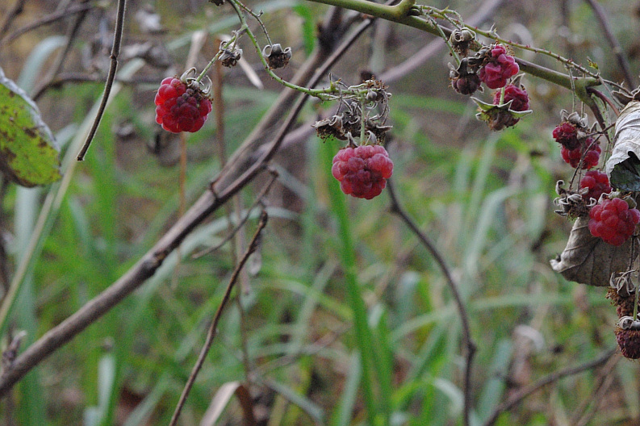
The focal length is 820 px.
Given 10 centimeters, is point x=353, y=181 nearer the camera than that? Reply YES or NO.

NO

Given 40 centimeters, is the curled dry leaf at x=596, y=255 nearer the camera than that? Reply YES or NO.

YES

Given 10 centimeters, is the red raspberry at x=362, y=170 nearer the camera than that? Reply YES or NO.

NO

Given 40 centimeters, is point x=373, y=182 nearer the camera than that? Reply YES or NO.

YES

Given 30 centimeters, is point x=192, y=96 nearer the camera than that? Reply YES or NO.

YES

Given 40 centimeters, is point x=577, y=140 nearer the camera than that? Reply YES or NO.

YES

